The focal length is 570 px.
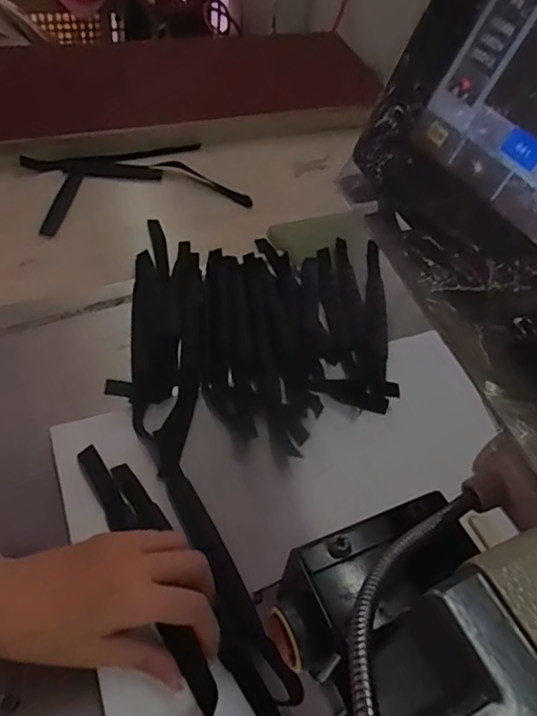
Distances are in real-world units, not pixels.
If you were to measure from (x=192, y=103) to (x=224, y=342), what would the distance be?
0.711 m

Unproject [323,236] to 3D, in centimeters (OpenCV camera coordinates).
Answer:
(6.1, -13.4, 62.3)

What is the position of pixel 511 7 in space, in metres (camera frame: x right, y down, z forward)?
(0.086, -0.123, 0.199)

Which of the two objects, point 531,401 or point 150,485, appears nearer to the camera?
point 531,401

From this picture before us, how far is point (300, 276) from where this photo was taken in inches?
22.75

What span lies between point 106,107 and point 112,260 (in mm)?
543

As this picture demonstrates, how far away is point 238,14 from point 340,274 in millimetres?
1910

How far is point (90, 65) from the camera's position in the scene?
3.013 ft

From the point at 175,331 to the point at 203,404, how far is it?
81 mm

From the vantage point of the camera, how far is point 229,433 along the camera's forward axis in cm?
44.0

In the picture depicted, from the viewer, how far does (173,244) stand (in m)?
0.598

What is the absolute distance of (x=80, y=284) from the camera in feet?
1.767

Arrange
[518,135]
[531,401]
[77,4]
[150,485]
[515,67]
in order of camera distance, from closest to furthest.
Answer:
[531,401], [518,135], [150,485], [515,67], [77,4]

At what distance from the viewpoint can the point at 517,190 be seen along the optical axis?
0.639 feet

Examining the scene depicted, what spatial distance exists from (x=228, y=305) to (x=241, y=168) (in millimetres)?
260

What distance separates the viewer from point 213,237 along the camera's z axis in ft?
1.989

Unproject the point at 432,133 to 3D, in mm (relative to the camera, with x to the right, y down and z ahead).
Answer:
(65, -89, 224)

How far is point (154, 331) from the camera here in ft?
1.635

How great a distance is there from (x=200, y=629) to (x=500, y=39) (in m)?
0.310

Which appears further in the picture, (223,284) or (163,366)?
(223,284)

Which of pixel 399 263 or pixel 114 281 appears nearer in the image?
pixel 399 263

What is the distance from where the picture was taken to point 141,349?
48.3 cm

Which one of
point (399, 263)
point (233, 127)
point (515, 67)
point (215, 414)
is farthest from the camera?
point (233, 127)
